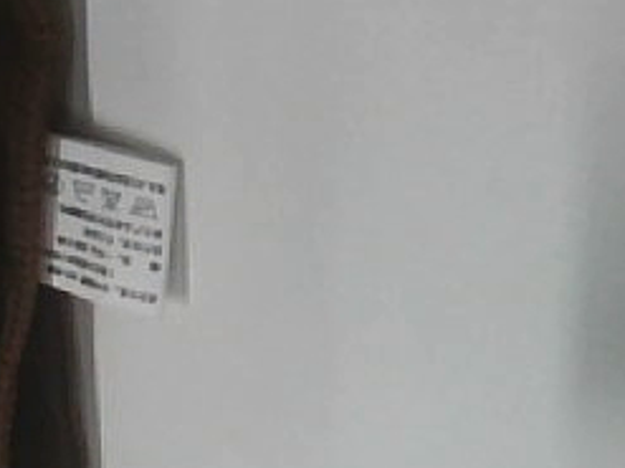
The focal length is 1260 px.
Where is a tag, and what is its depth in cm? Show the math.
Location: (110, 221)
Endpoints: (98, 299), (115, 148)
Size in pixels = sqrt((115 - 98)^2 + (299 - 148)^2) = 152 px
True size: about 2.6 cm
Depth = focal length * true size / size in pixels = 1260 * 2.6 / 152 = 21.6 cm
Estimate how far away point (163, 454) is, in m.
0.22
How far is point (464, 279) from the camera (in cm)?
17.6
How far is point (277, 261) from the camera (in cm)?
19.3
